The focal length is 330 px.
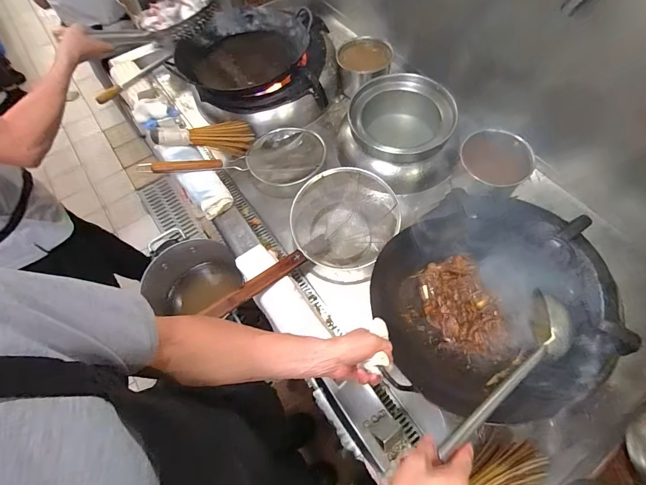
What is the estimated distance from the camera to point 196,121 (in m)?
1.289

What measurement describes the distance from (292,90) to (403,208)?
52.3cm

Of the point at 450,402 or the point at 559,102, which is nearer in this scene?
the point at 450,402

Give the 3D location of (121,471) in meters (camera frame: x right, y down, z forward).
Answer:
(-0.153, 0.173, 0.252)

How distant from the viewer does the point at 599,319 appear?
67.6 centimetres

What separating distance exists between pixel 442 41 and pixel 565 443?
126.4 cm

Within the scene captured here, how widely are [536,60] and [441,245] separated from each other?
2.319ft

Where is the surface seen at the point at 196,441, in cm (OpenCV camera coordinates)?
(-16.2, 25.6, 42.7)

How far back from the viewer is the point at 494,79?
111.7 centimetres

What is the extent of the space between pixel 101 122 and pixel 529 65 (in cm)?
236.6

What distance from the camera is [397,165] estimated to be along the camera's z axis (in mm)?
979

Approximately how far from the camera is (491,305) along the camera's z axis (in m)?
0.739

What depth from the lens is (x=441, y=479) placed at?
0.394 metres

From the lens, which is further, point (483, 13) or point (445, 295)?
point (483, 13)

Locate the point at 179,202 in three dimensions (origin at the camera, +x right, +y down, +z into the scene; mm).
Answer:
(-825, -230, 1908)

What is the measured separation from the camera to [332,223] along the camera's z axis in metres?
0.964

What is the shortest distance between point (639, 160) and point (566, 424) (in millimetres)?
686

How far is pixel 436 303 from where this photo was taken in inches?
30.23

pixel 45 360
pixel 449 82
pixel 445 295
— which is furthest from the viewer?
pixel 449 82

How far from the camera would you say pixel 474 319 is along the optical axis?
744mm

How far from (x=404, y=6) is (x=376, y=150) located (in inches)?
27.97

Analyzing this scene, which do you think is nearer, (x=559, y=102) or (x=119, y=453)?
(x=119, y=453)

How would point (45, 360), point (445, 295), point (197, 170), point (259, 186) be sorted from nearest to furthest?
1. point (45, 360)
2. point (445, 295)
3. point (197, 170)
4. point (259, 186)
